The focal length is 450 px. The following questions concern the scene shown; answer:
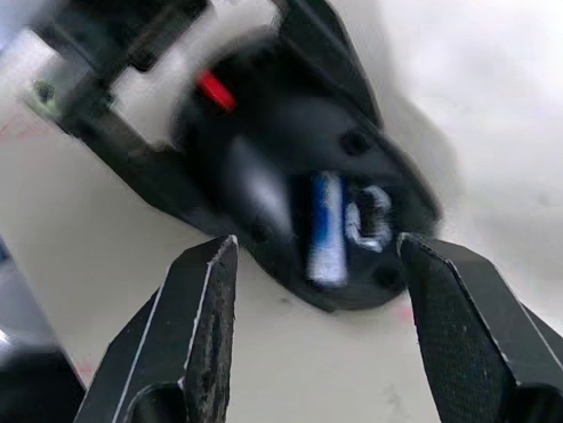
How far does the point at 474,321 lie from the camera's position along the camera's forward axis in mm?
65

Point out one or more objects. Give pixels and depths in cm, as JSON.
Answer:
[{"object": "small greyish receiver", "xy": [370, 220], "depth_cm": 14.3}, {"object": "battery", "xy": [327, 241], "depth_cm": 14.5}]

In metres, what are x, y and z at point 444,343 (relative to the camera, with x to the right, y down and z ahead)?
(0.028, 0.023, 0.076)

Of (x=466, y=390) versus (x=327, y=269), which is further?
(x=327, y=269)

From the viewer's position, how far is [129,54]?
0.133 m

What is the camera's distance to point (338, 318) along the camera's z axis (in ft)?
0.547

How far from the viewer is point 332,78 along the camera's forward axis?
14.9 cm

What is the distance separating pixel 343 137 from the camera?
148 millimetres

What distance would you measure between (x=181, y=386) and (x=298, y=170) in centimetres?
10.2

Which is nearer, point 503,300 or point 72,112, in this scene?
point 503,300

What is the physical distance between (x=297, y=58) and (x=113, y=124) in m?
0.067

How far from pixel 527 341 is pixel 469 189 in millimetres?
108

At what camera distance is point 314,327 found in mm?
168

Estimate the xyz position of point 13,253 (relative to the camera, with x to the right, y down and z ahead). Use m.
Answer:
(-0.137, 0.021, 0.224)

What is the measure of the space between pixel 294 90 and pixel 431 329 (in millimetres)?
99

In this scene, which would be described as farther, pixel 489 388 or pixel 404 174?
pixel 404 174

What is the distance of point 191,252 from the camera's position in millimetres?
81

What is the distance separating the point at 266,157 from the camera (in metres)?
0.153
